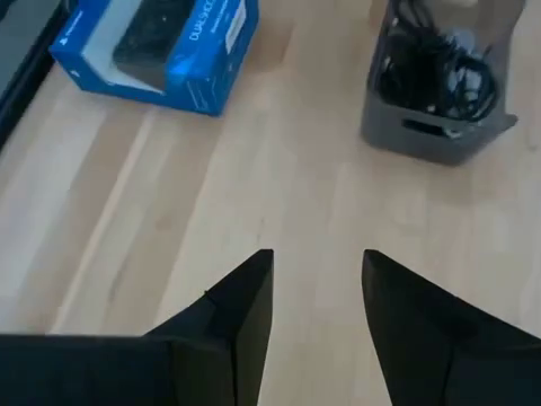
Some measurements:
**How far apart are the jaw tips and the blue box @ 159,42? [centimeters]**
About 38.5 cm from the blue box @ 159,42.

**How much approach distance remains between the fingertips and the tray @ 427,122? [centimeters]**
Estimated 24.2 cm.

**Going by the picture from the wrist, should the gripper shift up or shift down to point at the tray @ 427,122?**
Should be up.

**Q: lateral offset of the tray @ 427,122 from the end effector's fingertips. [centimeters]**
Something like 12.1 cm right.

